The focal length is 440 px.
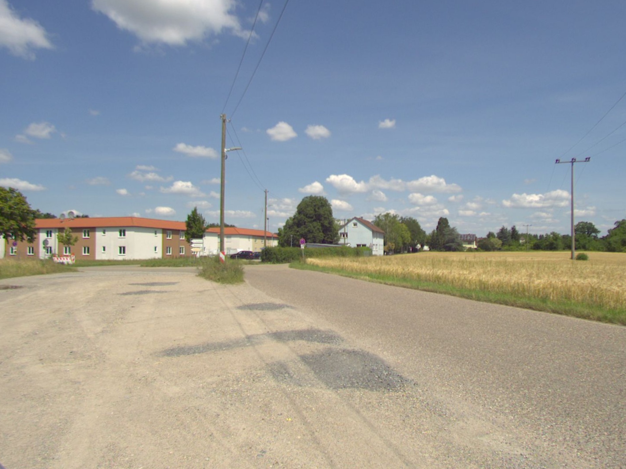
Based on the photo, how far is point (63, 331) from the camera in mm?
8351

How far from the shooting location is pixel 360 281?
19.2m

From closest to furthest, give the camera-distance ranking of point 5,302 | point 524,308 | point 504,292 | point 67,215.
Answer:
1. point 524,308
2. point 504,292
3. point 5,302
4. point 67,215

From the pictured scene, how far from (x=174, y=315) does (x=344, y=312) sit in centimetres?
387

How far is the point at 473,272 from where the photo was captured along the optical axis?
15863 mm

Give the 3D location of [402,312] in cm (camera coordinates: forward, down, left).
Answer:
(944, 163, -195)

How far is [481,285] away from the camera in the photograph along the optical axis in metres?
13.9

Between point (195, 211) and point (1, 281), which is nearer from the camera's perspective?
point (1, 281)

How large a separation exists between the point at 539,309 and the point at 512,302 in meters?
0.87

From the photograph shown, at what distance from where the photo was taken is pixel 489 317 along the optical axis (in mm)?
8431

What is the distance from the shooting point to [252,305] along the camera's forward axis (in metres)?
11.6

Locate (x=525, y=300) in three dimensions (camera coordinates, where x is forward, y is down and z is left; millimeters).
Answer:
(9929, 1472, -4905)

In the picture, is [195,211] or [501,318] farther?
[195,211]

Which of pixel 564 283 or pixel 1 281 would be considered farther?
pixel 1 281

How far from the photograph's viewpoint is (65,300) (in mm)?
13908

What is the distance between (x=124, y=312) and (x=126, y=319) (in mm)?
756

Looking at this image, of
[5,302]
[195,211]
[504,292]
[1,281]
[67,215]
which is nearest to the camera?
[504,292]

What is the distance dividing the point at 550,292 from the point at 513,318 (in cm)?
381

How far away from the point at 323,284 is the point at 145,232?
215 ft

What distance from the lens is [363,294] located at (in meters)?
13.1

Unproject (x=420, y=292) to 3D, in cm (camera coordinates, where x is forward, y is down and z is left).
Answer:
(1374, 178, -339)

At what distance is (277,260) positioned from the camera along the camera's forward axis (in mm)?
57318

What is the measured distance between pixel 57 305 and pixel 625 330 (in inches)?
534
